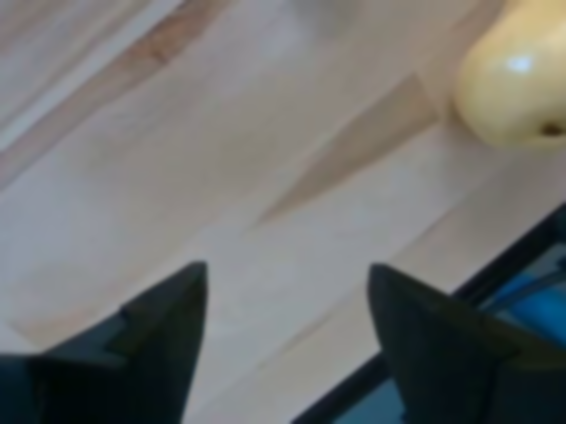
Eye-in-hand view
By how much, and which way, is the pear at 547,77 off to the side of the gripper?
Right: 0.104 metres

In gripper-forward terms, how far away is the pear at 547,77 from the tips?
0.064 metres

